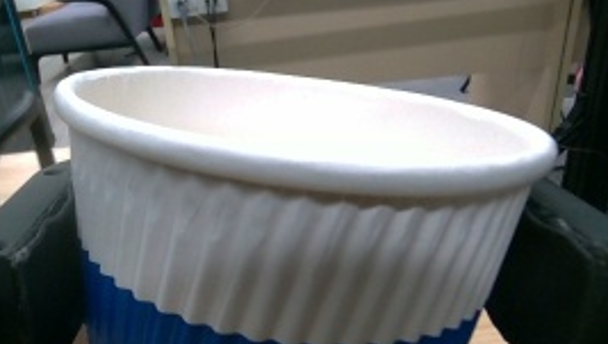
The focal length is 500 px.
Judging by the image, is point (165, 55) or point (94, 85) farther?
point (165, 55)

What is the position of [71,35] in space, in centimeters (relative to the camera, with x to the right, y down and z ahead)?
(-150.4, -88.8, 301.7)

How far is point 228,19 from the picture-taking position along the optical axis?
1.440 metres

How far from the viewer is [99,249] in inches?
2.49

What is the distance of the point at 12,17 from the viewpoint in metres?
1.786

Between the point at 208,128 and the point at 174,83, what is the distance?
16mm

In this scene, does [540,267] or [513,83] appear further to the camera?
[513,83]

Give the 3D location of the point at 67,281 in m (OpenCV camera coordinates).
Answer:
(-0.037, 0.017, 0.074)

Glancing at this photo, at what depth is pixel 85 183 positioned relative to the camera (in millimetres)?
62

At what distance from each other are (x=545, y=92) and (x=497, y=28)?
0.945ft

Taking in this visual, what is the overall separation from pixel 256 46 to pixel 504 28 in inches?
29.94

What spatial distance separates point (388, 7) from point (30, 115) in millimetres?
1467

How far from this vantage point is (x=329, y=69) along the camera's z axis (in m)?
1.560

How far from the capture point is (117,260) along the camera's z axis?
0.199ft

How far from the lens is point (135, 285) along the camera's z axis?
0.197ft

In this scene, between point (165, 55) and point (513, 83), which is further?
point (165, 55)

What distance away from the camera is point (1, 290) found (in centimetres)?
6.1
